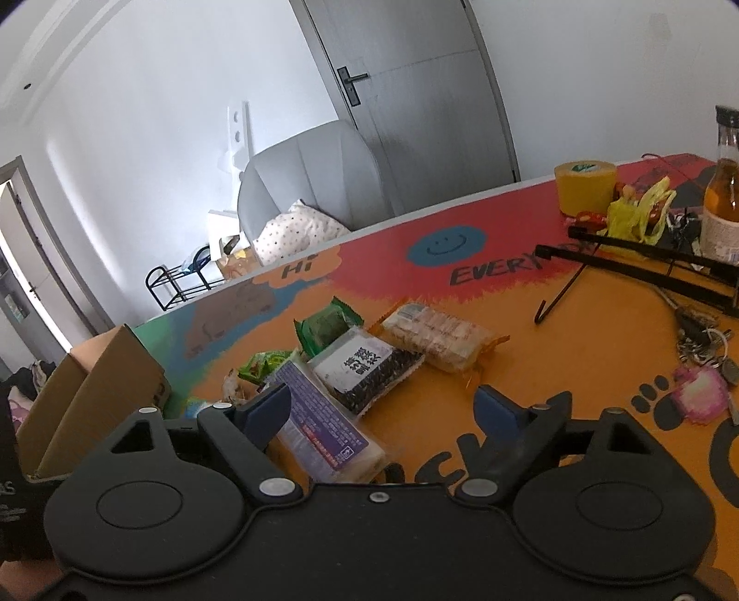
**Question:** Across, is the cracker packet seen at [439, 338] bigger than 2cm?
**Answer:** yes

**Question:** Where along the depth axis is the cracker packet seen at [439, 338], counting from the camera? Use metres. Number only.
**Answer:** 0.241

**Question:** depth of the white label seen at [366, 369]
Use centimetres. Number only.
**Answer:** 23.1

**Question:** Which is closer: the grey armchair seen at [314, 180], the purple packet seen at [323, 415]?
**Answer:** purple packet

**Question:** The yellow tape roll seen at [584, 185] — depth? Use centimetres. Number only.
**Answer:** 31.4

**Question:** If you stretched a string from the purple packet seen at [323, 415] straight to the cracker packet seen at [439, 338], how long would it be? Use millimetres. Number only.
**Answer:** 97

